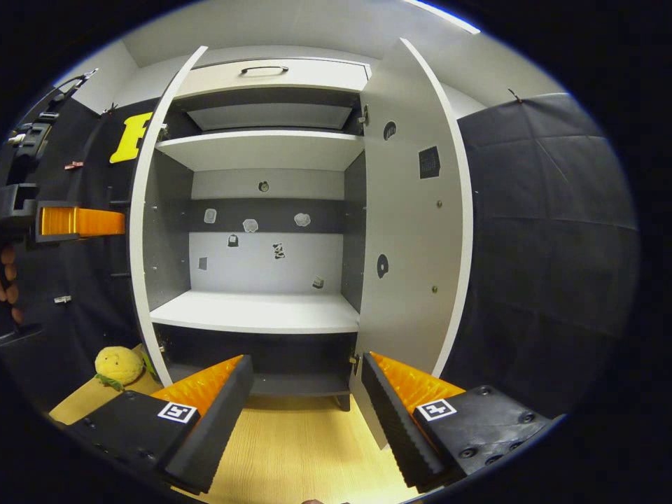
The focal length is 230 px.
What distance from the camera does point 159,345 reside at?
1.141 ft

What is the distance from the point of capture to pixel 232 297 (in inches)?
22.25

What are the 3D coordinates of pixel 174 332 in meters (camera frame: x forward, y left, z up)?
(0.442, 0.418, -0.244)

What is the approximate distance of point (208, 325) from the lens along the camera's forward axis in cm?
37.8

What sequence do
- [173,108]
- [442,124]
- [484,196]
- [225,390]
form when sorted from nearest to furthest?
[225,390]
[442,124]
[173,108]
[484,196]

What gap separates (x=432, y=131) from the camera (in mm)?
199

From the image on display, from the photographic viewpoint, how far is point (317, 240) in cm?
66.9

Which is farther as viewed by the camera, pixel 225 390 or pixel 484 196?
pixel 484 196

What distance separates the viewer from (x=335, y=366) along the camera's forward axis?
1.796 feet

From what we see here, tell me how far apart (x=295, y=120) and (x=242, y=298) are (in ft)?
2.036

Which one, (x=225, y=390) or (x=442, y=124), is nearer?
(x=225, y=390)

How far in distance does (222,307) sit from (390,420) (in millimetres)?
512

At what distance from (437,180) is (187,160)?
0.593 m

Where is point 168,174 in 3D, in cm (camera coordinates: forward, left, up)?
(41.8, 41.3, 23.0)

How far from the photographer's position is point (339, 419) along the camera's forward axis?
1.388ft

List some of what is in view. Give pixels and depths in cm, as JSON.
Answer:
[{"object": "shoe cabinet", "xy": [262, 210], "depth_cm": 62.7}]

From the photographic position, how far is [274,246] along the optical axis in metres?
0.645

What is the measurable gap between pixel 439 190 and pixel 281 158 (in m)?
0.468
